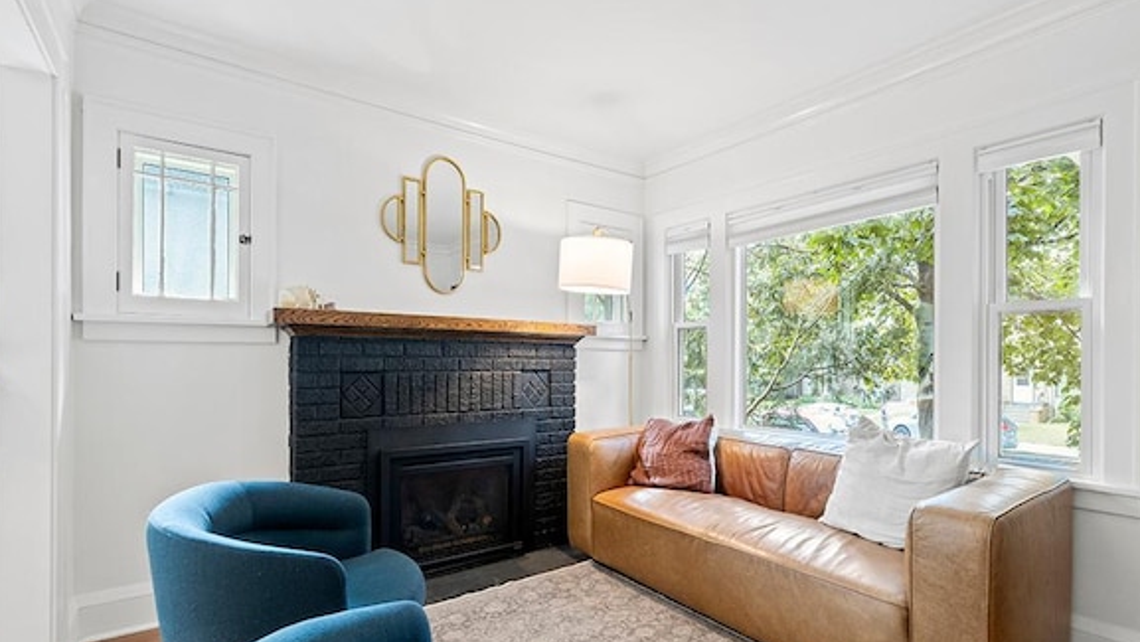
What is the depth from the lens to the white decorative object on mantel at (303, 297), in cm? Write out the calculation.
Opposite edges: (277, 299), (335, 303)
Physical span across the view ≈ 27.0 cm
Span in pixels = √((335 − 277)² + (303 − 299)²) = 58 px
Focal length ≈ 600 px
Depth = focal length × physical span ÷ span in pixels = 600 × 27.0 ÷ 58 = 279.3 cm
